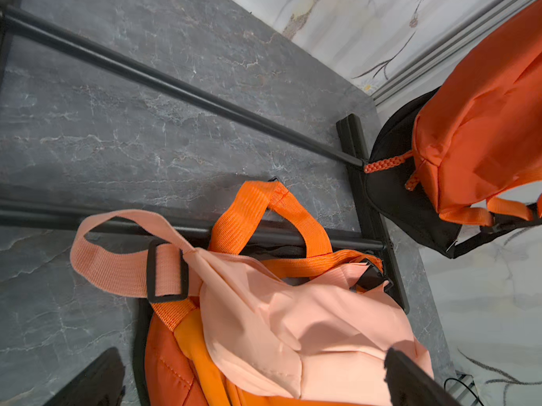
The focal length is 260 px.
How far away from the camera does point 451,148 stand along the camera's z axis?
1.079 ft

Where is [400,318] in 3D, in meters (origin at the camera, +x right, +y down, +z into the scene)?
(0.139, 0.118, 0.293)

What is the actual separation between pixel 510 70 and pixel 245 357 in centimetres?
34.7

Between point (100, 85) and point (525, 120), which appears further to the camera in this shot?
point (525, 120)

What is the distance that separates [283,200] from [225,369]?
210 mm

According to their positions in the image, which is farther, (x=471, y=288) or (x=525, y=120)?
(x=471, y=288)

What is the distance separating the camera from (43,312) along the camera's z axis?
0.177 m

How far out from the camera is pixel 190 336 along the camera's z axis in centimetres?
19.6

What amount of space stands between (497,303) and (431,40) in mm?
607

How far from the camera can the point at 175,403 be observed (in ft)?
0.592

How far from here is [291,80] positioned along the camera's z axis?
52.0cm

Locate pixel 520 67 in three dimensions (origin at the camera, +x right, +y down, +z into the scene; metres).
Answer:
(0.240, -0.122, 0.276)

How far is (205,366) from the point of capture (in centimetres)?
19.2

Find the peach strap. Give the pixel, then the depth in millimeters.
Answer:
(116, 264), 186 millimeters

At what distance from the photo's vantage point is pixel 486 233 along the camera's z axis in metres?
0.392

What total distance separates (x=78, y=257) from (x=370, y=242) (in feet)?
1.368

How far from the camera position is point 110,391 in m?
0.083

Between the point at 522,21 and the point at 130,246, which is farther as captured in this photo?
the point at 522,21
